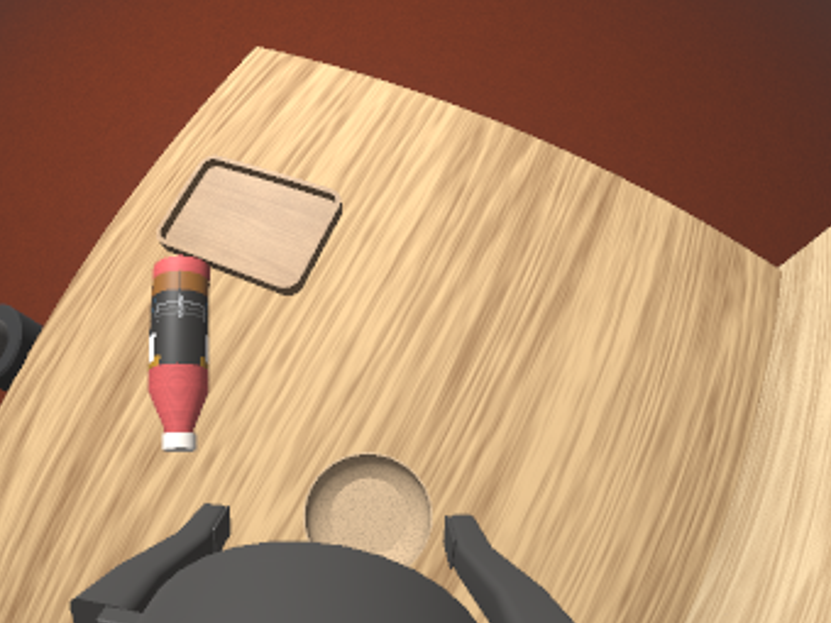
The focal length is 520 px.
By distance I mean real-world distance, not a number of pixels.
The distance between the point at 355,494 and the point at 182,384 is 17 centimetres.
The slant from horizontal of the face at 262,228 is 0°.
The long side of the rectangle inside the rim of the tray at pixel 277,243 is 16 centimetres.
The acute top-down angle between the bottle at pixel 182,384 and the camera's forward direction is 12°.
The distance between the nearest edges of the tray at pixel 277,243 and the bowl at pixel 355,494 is 16 centimetres.
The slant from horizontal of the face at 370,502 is 0°.
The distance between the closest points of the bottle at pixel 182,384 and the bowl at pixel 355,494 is 10 centimetres.
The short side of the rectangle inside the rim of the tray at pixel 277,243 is 10 centimetres.
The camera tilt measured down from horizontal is 68°.
